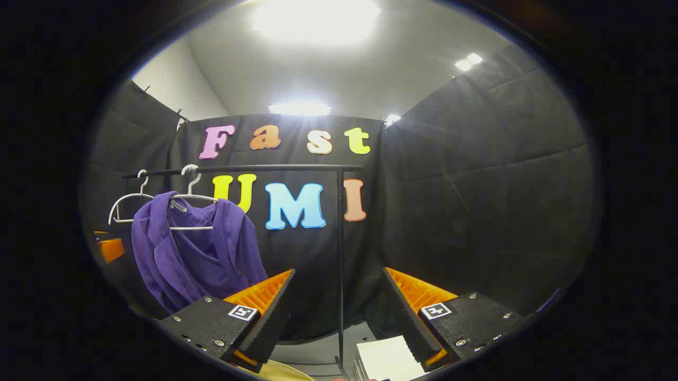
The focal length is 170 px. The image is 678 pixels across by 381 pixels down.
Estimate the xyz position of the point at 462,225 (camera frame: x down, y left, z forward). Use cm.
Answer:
(14.9, -51.5, 57.0)

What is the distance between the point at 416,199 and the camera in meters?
0.89

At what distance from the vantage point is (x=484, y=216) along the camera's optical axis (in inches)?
18.26

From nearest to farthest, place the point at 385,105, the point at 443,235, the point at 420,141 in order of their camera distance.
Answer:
the point at 443,235 < the point at 420,141 < the point at 385,105

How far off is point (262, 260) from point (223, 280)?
0.55m

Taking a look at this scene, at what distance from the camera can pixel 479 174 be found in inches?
19.73

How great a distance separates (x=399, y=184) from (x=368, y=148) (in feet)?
1.38

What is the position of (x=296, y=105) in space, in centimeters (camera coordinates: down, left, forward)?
(-217.0, 92.0, 311.7)

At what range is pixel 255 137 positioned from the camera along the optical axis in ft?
3.75

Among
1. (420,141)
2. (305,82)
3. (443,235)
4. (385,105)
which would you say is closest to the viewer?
(443,235)

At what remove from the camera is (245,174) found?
3.403ft

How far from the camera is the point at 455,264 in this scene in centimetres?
55.1

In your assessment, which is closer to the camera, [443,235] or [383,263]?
[443,235]

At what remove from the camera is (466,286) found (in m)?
0.45

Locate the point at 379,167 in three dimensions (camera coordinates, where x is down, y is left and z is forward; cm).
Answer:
(-22.8, -29.7, 122.8)

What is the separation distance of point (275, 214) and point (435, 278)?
974 mm

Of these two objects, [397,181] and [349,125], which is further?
[349,125]

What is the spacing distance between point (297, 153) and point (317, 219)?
54.8 cm

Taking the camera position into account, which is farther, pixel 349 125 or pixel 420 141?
pixel 349 125

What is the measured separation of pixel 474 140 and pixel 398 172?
60.3cm

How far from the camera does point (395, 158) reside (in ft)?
3.68

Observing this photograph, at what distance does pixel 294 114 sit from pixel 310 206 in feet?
3.00

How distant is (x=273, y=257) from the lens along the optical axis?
0.92 m
